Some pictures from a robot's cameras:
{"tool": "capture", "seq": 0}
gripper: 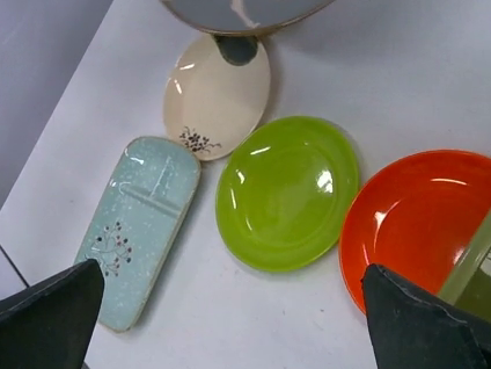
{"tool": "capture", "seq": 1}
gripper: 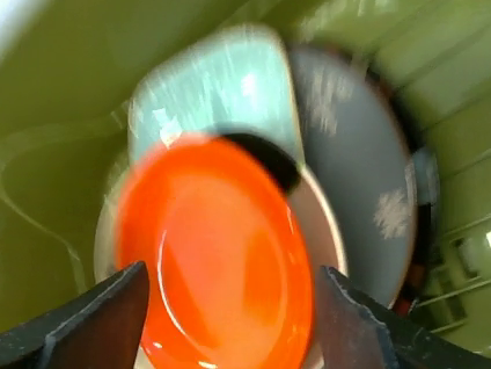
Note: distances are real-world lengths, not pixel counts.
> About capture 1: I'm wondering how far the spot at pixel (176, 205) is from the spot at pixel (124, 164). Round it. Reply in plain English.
The 3D distance between the spot at pixel (124, 164) and the spot at pixel (176, 205) comes to 14 centimetres.
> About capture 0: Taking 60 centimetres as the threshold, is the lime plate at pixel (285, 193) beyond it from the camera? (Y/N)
N
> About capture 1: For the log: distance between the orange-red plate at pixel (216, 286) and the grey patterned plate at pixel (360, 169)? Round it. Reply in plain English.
In the real scene, the orange-red plate at pixel (216, 286) and the grey patterned plate at pixel (360, 169) are separated by 10 centimetres, point to point.
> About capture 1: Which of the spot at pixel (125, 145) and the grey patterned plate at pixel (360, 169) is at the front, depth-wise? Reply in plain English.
Of the two, the spot at pixel (125, 145) and the grey patterned plate at pixel (360, 169), the one nearest the camera is the grey patterned plate at pixel (360, 169).
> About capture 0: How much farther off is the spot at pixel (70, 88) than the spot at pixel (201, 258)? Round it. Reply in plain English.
Subtracting the depth of the spot at pixel (201, 258) from that of the spot at pixel (70, 88) gives 24 centimetres.
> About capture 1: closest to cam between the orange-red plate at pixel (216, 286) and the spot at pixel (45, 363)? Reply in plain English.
Looking at the orange-red plate at pixel (216, 286) and the spot at pixel (45, 363), the camera sits closer to the spot at pixel (45, 363).
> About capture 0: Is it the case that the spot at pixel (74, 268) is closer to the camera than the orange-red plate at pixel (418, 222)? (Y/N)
Y
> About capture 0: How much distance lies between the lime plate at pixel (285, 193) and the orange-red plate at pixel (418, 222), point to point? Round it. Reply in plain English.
The 3D distance between the lime plate at pixel (285, 193) and the orange-red plate at pixel (418, 222) comes to 13 centimetres.
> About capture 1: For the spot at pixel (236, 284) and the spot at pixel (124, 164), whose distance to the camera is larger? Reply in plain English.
Between the spot at pixel (236, 284) and the spot at pixel (124, 164), the greater distance from the camera belongs to the spot at pixel (124, 164).
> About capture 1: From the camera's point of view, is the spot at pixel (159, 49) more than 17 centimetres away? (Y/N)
Y
